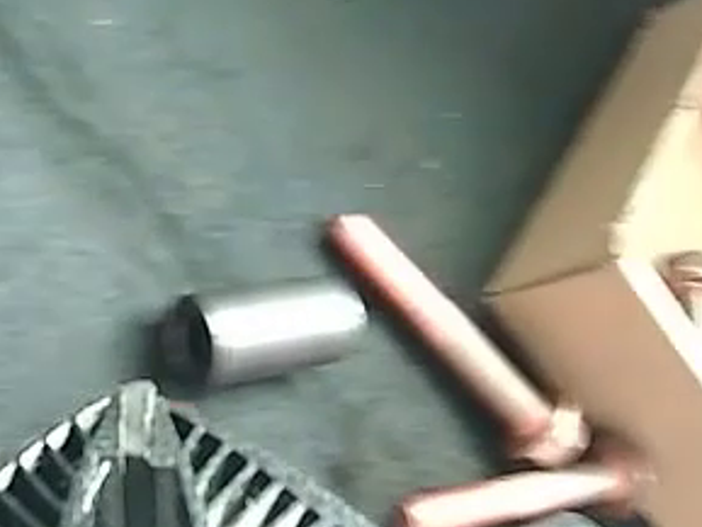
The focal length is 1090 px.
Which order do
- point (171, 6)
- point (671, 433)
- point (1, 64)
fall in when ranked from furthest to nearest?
point (671, 433)
point (171, 6)
point (1, 64)

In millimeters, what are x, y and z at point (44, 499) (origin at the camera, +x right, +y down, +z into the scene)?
(-30, 23, 106)

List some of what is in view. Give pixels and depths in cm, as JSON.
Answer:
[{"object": "bolt", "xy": [450, 336], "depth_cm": 23.8}, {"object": "sleeve", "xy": [263, 331], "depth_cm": 19.4}]

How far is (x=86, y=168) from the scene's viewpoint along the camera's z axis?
0.20 m

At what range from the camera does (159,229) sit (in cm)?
20.3

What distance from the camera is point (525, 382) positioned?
0.878 ft

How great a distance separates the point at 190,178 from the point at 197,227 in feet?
0.03

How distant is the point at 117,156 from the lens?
0.20m

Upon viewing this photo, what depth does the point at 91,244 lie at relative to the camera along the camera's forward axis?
19.2 cm

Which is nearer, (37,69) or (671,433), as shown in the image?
(37,69)

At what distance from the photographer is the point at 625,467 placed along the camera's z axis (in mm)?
260

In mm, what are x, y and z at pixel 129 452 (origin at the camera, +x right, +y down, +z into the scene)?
(-23, 20, 113)

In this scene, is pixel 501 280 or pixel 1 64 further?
pixel 501 280

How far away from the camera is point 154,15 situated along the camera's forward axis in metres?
0.22

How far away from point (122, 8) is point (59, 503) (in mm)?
131

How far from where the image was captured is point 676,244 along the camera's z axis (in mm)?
325

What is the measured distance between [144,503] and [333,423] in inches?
4.13

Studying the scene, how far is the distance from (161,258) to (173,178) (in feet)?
0.06
